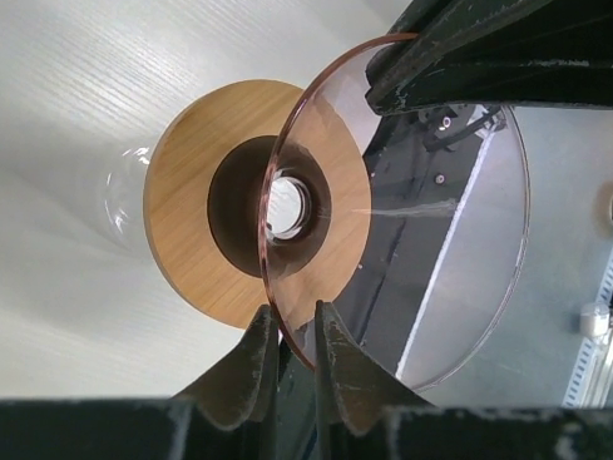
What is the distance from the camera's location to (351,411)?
6.9cm

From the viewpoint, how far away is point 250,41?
38.3 cm

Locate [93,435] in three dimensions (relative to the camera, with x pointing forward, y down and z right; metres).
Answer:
(0.032, 0.014, -0.014)

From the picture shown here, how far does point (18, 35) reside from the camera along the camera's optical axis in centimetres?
29.6

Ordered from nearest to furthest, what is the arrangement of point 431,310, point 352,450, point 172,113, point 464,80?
1. point 352,450
2. point 464,80
3. point 431,310
4. point 172,113

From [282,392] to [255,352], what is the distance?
33.1 centimetres

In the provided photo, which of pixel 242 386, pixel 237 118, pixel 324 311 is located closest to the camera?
pixel 242 386

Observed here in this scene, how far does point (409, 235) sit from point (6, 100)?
253 mm

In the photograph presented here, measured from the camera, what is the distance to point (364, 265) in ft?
0.67

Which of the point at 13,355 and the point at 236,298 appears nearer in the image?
the point at 236,298

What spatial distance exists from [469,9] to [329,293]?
0.12 metres

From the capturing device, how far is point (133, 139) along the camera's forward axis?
0.34 metres

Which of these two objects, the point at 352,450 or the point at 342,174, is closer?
the point at 352,450

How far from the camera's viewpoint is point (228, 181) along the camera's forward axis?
22.2 centimetres

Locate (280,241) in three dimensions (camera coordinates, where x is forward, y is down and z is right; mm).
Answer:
(205, 5, -11)

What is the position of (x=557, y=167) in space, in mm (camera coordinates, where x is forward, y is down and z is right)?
(625, -80, 319)

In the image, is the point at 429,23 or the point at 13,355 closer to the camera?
the point at 429,23

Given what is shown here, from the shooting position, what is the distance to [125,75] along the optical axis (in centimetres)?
33.2

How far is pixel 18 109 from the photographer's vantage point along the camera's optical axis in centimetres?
29.8

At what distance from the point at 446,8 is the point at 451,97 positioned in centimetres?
3.2

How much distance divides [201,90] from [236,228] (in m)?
0.18

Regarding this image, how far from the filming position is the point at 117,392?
13.28 inches

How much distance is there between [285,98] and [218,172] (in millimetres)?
51
